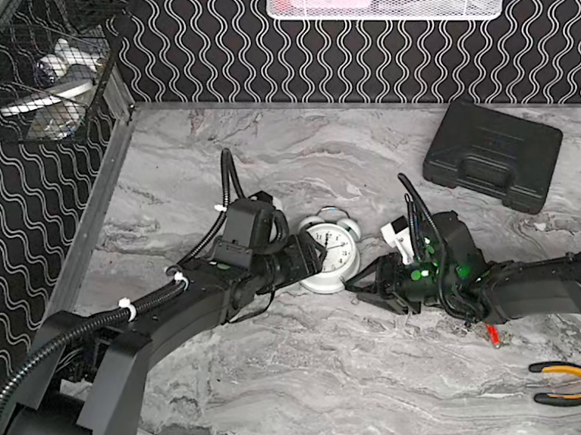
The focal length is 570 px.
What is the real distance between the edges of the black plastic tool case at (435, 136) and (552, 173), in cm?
23.0
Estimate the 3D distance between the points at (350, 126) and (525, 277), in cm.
61.7
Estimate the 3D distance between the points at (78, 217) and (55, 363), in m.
0.715
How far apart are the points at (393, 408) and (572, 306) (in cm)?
39.3
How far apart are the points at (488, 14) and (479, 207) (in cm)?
35.6
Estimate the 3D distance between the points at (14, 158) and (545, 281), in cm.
81.6
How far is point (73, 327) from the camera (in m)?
0.475
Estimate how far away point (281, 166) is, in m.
1.128
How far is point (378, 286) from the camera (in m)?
0.843
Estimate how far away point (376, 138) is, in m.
1.177
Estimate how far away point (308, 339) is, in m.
0.909
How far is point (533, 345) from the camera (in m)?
0.902
